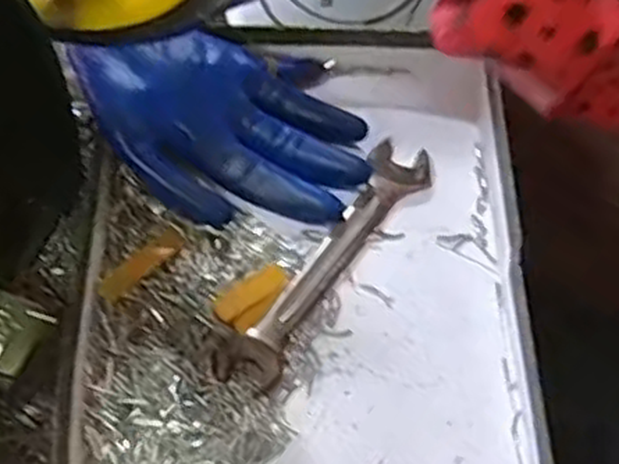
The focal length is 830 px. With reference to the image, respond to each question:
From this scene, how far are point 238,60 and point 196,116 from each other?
43 millimetres

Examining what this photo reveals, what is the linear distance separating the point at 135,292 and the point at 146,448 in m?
0.082

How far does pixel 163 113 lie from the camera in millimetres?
461

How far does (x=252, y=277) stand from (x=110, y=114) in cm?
11.7

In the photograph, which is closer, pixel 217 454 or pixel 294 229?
pixel 217 454

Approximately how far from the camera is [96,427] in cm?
41.4

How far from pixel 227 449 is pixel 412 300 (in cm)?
13.0

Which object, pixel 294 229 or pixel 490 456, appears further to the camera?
pixel 294 229

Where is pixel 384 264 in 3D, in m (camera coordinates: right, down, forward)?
(0.043, 0.018, 0.471)

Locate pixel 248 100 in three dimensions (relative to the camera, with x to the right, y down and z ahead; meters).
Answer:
(-0.035, -0.075, 0.477)

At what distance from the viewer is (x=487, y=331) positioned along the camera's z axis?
46.5 cm

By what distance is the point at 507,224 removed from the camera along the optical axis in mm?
464

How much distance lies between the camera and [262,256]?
469mm

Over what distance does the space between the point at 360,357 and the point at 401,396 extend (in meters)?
0.030

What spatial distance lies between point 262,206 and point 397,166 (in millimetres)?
83

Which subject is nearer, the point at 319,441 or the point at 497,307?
the point at 319,441

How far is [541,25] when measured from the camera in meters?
0.279

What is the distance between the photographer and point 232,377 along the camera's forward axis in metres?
0.432

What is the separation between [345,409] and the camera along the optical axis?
433mm

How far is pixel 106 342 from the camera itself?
430mm

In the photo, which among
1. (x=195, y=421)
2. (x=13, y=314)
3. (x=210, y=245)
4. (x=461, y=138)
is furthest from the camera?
(x=461, y=138)

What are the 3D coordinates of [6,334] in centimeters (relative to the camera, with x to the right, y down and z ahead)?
(-13.6, 4.6, 37.8)

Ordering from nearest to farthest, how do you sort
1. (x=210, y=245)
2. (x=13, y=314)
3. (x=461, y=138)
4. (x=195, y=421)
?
(x=13, y=314)
(x=195, y=421)
(x=210, y=245)
(x=461, y=138)
